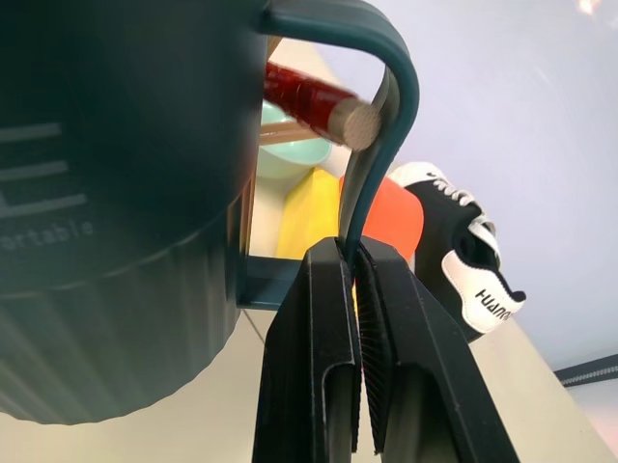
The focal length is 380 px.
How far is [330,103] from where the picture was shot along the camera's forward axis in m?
0.074

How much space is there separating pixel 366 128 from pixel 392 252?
27mm

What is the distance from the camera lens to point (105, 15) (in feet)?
0.164

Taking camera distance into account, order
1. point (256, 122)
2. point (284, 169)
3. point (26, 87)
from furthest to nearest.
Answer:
1. point (284, 169)
2. point (256, 122)
3. point (26, 87)

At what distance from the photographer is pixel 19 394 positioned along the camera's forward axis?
3.21 inches

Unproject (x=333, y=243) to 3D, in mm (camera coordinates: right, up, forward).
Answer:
(7, -3, 89)

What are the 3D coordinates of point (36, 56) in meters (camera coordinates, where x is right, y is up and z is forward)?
(-0.032, 0.021, 0.046)

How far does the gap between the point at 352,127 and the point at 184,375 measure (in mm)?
79

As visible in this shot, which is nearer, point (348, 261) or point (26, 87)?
point (26, 87)

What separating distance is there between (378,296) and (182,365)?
59 millimetres

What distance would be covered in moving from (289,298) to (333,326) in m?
0.012

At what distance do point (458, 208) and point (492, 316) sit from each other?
113 millimetres

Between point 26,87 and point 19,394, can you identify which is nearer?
point 26,87

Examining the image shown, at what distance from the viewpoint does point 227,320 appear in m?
0.105

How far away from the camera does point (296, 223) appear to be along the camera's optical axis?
0.346 metres

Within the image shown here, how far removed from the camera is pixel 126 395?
9.3 centimetres

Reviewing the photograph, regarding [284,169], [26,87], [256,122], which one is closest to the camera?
[26,87]

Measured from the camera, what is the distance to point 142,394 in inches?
3.78

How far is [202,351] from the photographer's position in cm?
10.3

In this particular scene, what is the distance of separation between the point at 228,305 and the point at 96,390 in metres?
0.035

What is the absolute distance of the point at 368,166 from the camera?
0.237 ft

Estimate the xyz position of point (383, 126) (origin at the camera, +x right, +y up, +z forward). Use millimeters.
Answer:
(14, 19, 69)
